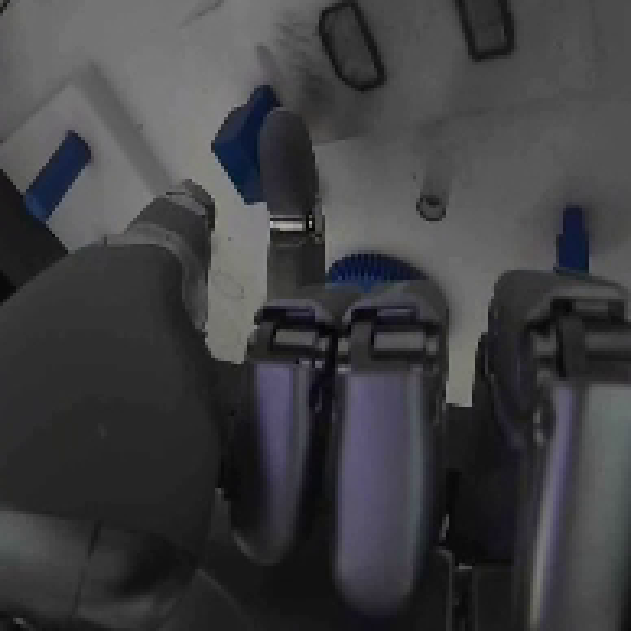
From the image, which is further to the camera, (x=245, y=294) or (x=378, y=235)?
(x=245, y=294)

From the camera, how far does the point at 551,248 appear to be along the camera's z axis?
15.3 centimetres

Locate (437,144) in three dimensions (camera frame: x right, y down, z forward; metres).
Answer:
(0.042, -0.044, 0.143)

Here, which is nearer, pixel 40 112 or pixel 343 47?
pixel 343 47

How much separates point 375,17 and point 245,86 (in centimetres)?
5.3

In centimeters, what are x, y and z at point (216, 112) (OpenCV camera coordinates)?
(-3.9, -6.6, 16.8)

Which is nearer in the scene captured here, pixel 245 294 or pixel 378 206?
pixel 378 206

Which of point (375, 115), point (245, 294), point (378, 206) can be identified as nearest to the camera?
point (375, 115)

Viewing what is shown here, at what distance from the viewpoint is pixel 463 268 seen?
18.1 cm

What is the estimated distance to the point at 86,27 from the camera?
15.6 cm

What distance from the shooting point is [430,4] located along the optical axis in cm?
10.0

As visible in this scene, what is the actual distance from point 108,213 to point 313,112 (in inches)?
6.12

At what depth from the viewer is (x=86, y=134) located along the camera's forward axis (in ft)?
0.629

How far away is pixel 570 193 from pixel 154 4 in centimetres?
15.4

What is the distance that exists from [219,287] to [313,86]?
16.7cm

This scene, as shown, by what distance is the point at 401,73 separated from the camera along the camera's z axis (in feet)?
0.389

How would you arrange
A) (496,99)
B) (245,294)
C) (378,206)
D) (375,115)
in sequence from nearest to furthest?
(496,99) < (375,115) < (378,206) < (245,294)

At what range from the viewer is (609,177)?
0.403 feet

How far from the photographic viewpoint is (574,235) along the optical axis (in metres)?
0.131

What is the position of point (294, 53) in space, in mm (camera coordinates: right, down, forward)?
(-5, -64, 127)

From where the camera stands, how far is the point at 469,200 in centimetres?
15.4
